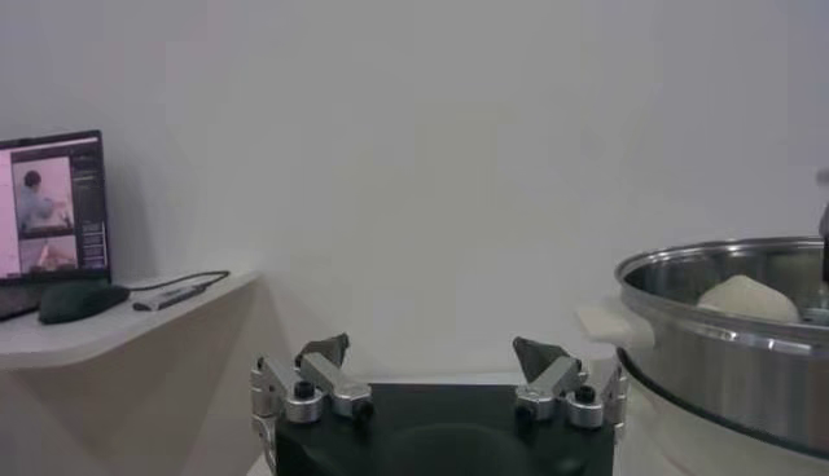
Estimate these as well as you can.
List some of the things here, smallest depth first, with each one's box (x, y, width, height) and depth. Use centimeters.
1. silver metal pot: [579, 238, 250, 220]; 23.8 cm
2. dark green computer mouse: [39, 281, 91, 44]; 50.4 cm
3. black laptop: [0, 131, 110, 190]; 71.1 cm

